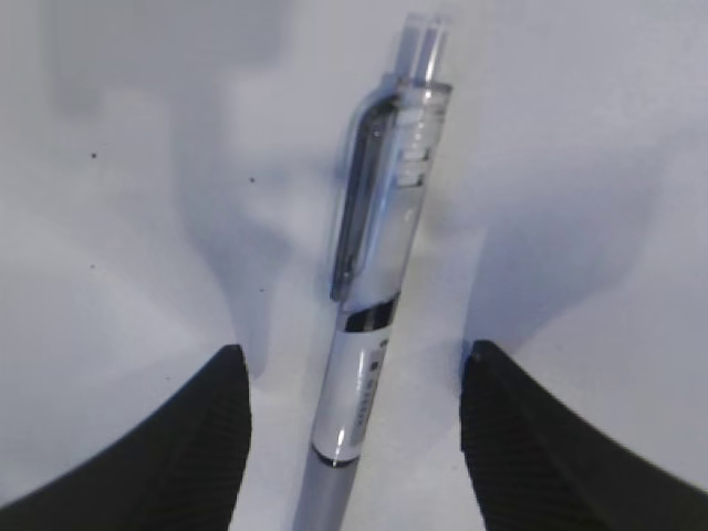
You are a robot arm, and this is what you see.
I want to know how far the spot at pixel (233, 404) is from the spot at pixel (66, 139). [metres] 0.066
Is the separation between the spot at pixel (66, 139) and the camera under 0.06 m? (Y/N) N
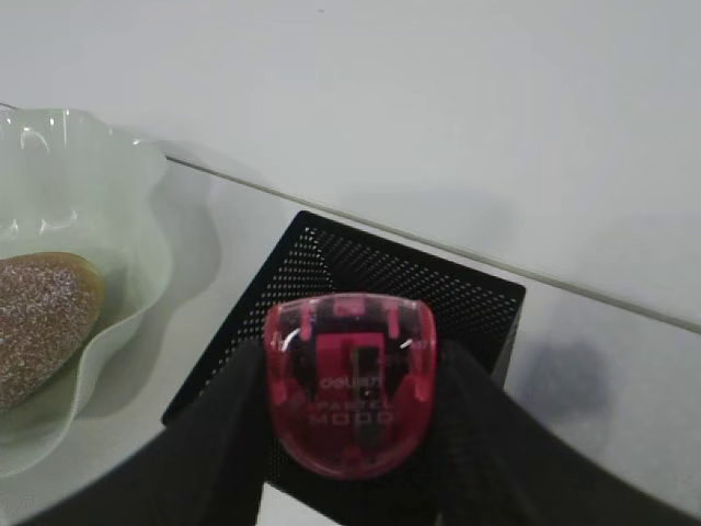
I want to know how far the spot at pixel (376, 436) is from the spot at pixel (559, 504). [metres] 0.053
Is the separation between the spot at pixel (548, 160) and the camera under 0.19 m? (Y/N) N
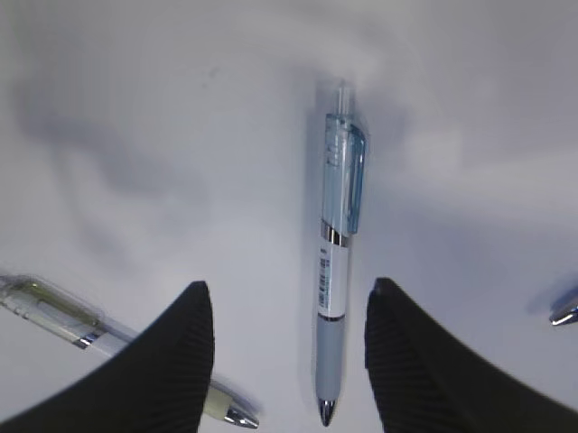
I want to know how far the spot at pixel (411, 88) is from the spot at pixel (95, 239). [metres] 0.156
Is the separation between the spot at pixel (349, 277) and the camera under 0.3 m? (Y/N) Y
